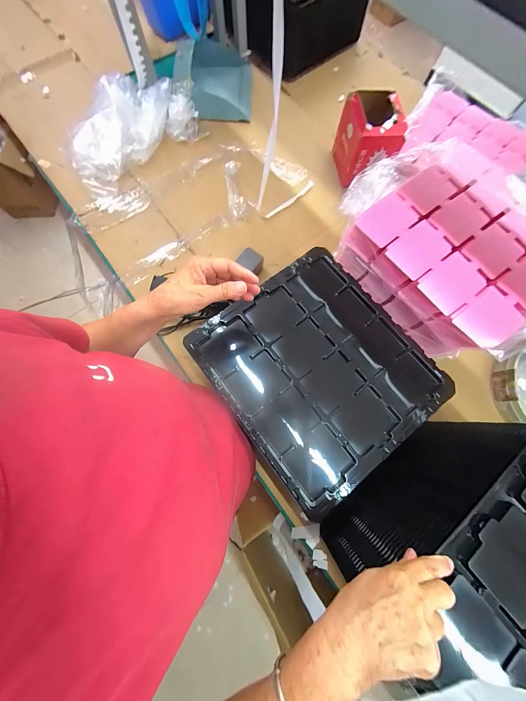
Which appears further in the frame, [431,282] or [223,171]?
[223,171]

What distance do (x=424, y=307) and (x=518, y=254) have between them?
0.564ft

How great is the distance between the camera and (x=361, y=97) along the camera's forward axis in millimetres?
619

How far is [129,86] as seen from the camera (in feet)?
2.34

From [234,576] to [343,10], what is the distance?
210.8 centimetres

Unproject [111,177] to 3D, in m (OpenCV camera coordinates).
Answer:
(-0.419, -0.480, 0.680)

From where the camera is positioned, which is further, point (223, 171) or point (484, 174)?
point (223, 171)

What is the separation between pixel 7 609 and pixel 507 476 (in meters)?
0.47

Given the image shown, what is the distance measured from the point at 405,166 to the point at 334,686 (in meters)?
0.82

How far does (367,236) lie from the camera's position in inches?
18.40

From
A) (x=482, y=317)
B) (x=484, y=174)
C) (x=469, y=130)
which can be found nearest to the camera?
(x=482, y=317)

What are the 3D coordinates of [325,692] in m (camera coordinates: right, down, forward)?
(0.051, 0.283, 0.203)

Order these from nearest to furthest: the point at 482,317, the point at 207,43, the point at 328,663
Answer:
the point at 328,663 < the point at 482,317 < the point at 207,43

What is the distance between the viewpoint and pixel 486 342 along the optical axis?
0.40m

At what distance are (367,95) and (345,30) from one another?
529 millimetres

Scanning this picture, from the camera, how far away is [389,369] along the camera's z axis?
799mm

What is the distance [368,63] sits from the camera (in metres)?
0.84

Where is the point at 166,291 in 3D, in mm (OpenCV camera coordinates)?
(-119, -73, 304)

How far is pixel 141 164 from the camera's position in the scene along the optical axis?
0.71 meters

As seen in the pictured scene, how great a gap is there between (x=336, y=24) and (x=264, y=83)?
12.49 inches

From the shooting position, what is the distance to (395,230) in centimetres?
44.7

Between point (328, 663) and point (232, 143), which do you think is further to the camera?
point (232, 143)

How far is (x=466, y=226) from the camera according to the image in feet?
1.45
